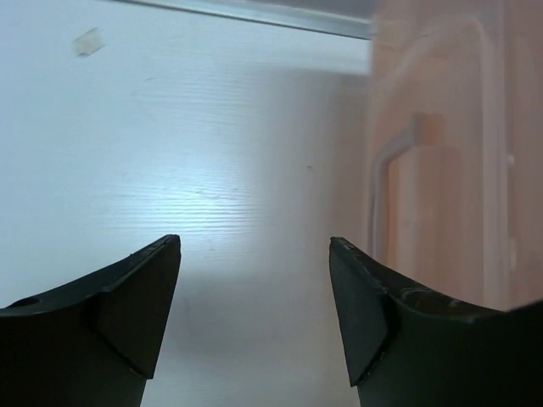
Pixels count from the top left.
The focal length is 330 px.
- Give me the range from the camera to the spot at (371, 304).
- 3.6 in
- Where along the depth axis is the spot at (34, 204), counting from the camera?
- 12.2 in
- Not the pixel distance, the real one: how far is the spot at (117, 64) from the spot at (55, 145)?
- 4.1 in
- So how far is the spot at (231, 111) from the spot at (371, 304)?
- 12.2 in
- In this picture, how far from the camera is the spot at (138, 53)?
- 13.7 in
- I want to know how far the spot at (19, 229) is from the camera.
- 12.0 in
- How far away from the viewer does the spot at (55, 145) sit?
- 12.6 in
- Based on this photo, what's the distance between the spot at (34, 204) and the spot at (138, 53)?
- 7.3 in
